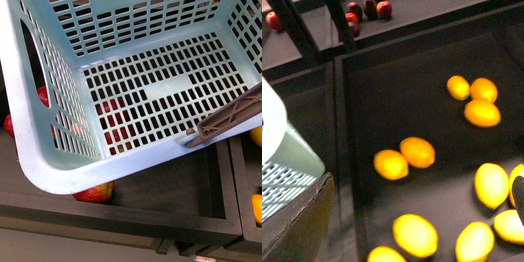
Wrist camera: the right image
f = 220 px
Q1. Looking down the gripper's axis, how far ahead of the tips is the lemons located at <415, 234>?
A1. 162 mm

